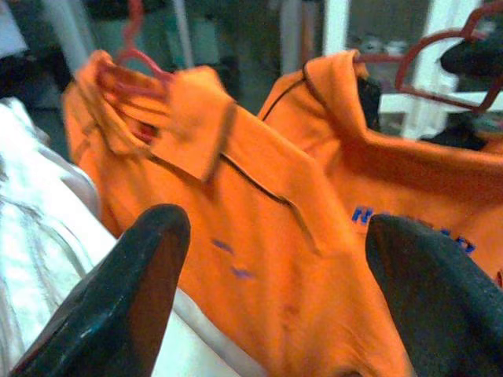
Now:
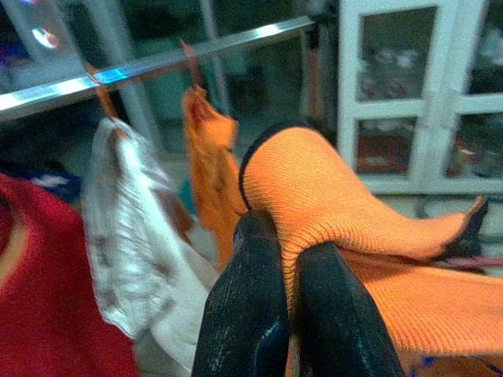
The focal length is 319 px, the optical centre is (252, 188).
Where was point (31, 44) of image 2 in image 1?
out of view
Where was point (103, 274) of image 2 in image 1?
out of view
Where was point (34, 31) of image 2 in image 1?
out of view
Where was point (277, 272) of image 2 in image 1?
on the gripper
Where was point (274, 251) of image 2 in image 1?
on the gripper
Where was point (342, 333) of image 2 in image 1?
on the gripper
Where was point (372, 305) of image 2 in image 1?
on the gripper
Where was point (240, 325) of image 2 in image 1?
on the gripper
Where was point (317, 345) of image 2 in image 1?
on the gripper
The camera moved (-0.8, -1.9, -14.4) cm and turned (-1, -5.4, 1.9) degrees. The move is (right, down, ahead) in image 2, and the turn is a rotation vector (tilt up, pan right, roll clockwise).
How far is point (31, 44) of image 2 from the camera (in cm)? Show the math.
In image 1: out of view, so can't triangulate
Estimated depth ≈ 108.3 cm
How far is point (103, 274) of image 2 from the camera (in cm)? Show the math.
In image 1: out of view, so can't triangulate
Estimated depth ≈ 51.3 cm
